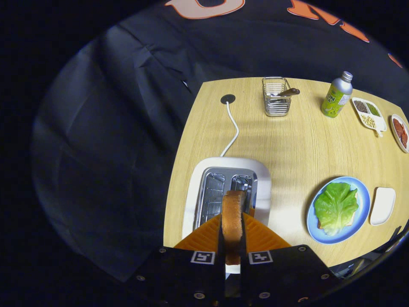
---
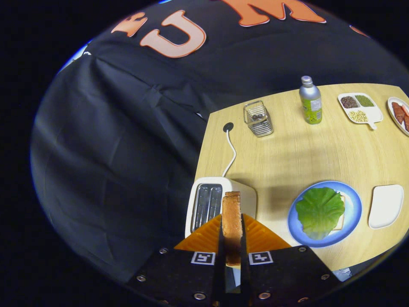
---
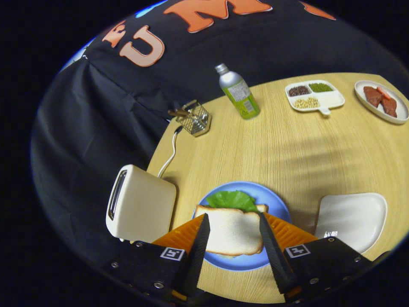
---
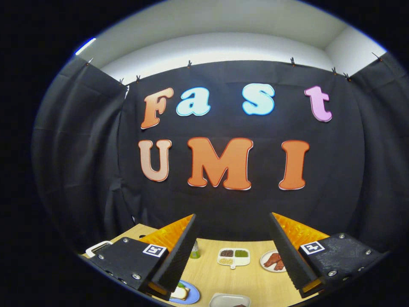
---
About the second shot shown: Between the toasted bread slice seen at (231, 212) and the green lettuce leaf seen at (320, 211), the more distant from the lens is the green lettuce leaf.
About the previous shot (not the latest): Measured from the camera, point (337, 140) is 0.188 metres away.
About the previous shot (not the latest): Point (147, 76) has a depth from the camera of 0.686 metres.
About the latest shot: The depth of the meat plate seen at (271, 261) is 0.393 metres.
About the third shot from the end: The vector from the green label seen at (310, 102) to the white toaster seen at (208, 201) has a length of 0.395 metres.
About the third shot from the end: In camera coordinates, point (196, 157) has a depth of 1.028 metres.
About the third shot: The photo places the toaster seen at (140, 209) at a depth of 0.283 metres.
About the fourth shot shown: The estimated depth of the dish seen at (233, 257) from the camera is 0.484 metres.
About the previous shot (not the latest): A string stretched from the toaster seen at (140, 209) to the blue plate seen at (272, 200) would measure 0.289 metres.
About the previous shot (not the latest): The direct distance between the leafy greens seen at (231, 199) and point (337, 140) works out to 0.264 metres.
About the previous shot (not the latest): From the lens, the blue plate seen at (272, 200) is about 0.202 metres away.
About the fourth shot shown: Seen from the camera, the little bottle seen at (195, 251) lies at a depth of 0.497 metres.
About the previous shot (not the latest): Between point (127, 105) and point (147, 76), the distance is 0.284 metres.
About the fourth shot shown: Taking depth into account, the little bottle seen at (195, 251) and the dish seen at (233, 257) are 0.187 metres apart.
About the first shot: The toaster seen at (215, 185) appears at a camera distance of 0.220 metres.
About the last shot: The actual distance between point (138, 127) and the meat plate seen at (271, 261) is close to 1.253 metres.
